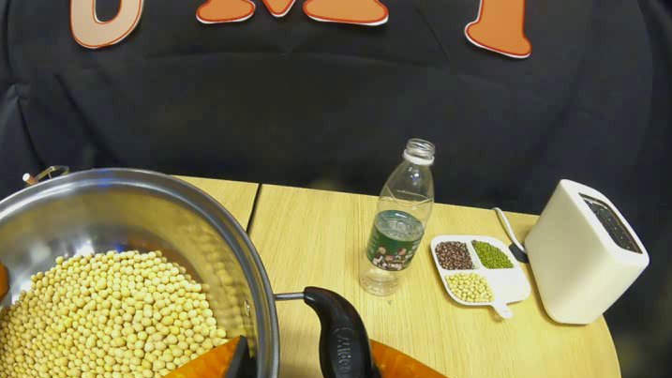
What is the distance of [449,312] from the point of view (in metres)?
0.37

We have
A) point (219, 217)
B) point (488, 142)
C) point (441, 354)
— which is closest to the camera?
point (219, 217)

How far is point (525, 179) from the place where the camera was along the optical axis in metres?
0.67

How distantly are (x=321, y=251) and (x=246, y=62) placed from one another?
0.43 m

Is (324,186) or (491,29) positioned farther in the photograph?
(324,186)

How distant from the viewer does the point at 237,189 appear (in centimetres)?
59.1

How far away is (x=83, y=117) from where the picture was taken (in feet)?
1.85

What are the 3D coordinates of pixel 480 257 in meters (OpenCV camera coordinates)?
(0.249, 0.125, 0.457)

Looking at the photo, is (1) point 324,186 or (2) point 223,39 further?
(1) point 324,186

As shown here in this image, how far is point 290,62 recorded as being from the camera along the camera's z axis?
53.8 cm

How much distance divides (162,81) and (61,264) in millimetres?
517

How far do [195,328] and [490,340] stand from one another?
1.210ft

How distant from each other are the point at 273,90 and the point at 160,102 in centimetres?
26.2

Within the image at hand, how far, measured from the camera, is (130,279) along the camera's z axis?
0.18m

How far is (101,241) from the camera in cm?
19.8

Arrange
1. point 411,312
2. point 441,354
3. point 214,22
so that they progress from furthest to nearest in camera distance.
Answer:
point 214,22, point 411,312, point 441,354

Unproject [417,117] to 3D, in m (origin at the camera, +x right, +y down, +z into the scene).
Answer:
(0.175, -0.171, 0.604)

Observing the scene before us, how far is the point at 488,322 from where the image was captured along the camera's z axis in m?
0.35

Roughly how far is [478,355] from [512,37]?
2.127 feet

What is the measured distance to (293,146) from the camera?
64.5 centimetres

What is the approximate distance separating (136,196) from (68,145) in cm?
77.1

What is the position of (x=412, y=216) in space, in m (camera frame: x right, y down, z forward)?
(0.084, 0.032, 0.317)
